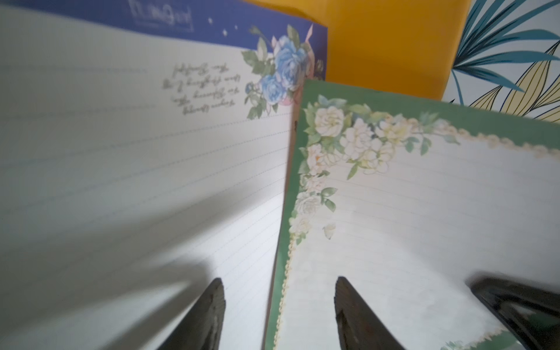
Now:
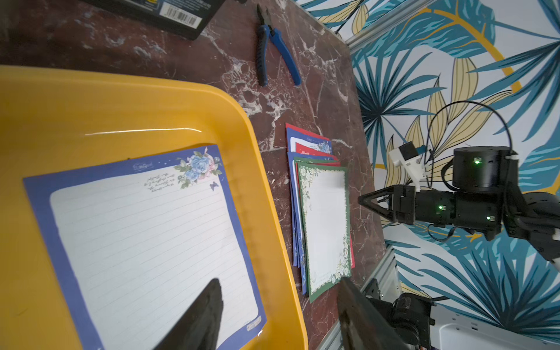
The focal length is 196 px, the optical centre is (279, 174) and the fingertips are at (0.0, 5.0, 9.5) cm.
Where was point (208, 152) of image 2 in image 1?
[312, 40]
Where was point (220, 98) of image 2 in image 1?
out of view
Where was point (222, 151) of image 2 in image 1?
[331, 50]
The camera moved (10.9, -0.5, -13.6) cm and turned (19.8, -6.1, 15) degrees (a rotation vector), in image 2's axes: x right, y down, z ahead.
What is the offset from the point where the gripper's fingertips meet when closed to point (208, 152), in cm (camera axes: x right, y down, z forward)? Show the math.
Match in image 1: (312, 40)
Lens distortion: small
Corrected for the turn = (312, 40) rotated by (-19.8, 6.1, -15) degrees = (304, 116)
Parallax in x = 304 − 208 = 96 px
Pixels from centre = 304 − 279 = 25 px
Depth = (focal length × move right − pixels from centre × move ahead) / parallax = (196 × 10.9 − 25 × (-13.6)) / 96 = (2136.4 − (-340)) / 96 = 2476.4 / 96 = 25.8 cm
Right of the camera ≈ -9.3 cm
Down from the camera ≈ -2.7 cm
From the fingertips = (right, down, depth) − fingertips = (-9.3, -2.7, 25.8) − (0.0, 5.0, 9.5) = (-9.3, -7.7, 16.3) cm
Between the fingers? no
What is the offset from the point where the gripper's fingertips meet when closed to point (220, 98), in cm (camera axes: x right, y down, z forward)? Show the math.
Match in image 1: out of view, so can't triangulate
Depth by eye ≈ 21.3 cm
Right of the camera ≈ -6.4 cm
Down from the camera ≈ -7.7 cm
From the fingertips = (right, down, depth) − fingertips = (-6.4, -7.7, 21.3) − (0.0, 5.0, 9.5) = (-6.4, -12.7, 11.8) cm
Between the fingers? no
